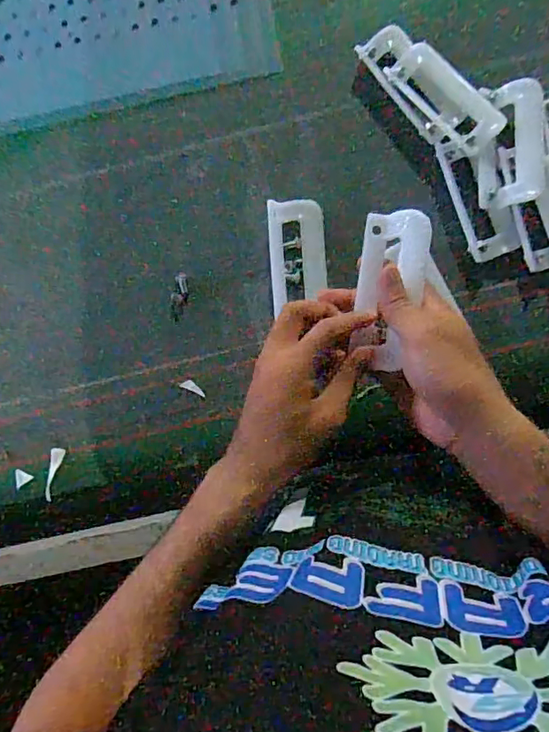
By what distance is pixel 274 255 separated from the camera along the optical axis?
0.526 metres

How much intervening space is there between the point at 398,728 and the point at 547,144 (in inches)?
19.27

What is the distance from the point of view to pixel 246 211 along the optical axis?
547 mm

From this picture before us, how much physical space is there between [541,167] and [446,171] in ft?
0.273

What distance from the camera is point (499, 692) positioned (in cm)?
23.3

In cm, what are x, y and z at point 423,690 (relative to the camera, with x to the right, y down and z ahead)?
(6.6, 14.3, 23.3)

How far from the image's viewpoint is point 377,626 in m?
0.271

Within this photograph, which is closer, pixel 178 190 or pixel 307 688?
pixel 307 688

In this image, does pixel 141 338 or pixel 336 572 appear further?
pixel 141 338

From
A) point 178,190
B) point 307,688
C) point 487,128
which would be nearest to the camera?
point 307,688

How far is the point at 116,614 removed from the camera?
37.2 cm

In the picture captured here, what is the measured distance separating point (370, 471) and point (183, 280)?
0.282 m

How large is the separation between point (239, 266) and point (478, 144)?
0.846 ft

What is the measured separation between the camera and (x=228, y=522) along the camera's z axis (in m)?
0.376

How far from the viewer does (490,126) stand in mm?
497

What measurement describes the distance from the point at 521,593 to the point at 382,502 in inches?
4.19

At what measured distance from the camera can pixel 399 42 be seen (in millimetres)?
518

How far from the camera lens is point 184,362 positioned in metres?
0.547

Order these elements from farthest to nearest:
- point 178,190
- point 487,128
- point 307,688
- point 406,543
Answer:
point 178,190, point 487,128, point 406,543, point 307,688

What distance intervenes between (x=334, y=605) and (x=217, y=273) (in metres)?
0.358

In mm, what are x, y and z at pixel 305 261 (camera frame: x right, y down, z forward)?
(31, -105, 531)

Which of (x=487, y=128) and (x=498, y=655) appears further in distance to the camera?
(x=487, y=128)

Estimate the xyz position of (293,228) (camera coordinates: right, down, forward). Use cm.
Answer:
(1.9, -13.8, 53.0)
